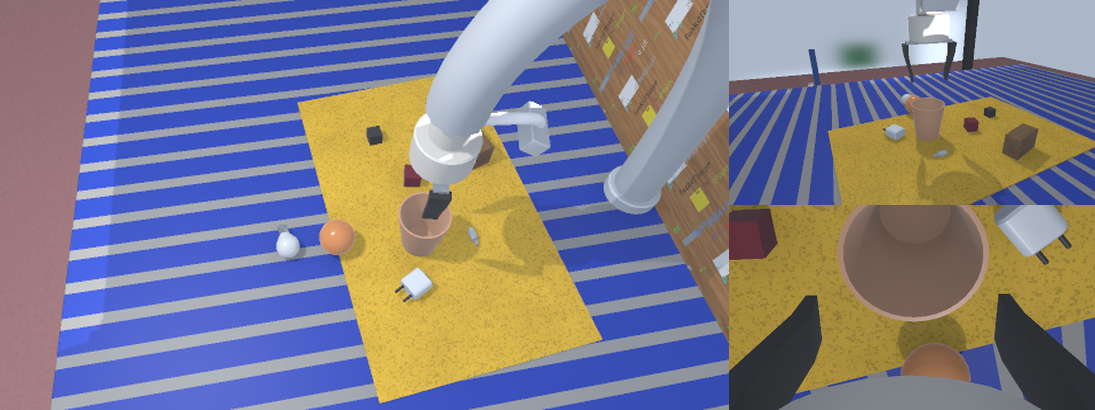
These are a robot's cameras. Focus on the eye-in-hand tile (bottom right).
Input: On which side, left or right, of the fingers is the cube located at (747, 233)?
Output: It's left for the cube located at (747, 233).
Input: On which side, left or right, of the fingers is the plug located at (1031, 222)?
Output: It's right for the plug located at (1031, 222).
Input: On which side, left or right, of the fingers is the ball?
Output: It's right for the ball.
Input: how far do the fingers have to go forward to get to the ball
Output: 10.8 centimeters from the fingertips.
